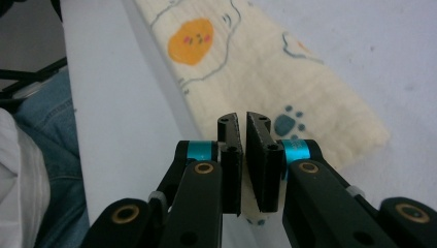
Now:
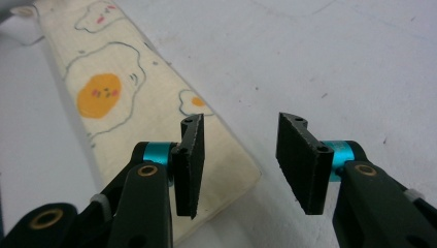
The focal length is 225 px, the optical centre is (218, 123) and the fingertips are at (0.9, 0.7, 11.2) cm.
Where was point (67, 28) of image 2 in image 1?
out of view
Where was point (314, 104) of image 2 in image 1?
out of view
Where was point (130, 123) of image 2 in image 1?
[226, 70]
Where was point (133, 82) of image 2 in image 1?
[226, 24]
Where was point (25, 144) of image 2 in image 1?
[100, 84]
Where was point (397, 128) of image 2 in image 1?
out of view
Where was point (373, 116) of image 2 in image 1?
out of view
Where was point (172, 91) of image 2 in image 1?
[273, 32]
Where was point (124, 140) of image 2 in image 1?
[220, 88]
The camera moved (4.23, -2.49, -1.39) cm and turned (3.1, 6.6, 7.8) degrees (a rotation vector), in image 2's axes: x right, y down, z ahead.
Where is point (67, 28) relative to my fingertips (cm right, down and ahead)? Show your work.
Match in image 1: out of view, so can't triangulate
Estimated depth ≈ 24.0 cm
Right of the camera ≈ -16.3 cm
Down from the camera ≈ -10.3 cm
From the fingertips = (right, down, depth) - fingertips = (-16.3, -10.3, 24.0) - (0.9, 0.7, 11.2) = (-17.2, -11.0, 12.8) cm
Between the fingers? no
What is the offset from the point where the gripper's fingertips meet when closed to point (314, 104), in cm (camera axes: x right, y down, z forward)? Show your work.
Match in image 1: out of view, so can't triangulate
Estimated depth ≈ 13.9 cm
Right of the camera = (x - centre x) × depth / focal length = (314 - 218) × 13.9 / 225 = 5.9 cm
Down from the camera = (y - centre y) × depth / focal length = (104 - 123) × 13.9 / 225 = -1.2 cm
From the fingertips = (right, down, depth) - fingertips = (5.9, -1.2, 13.9) - (0.9, 0.7, 11.2) = (5.0, -1.9, 2.7) cm
Between the fingers? no
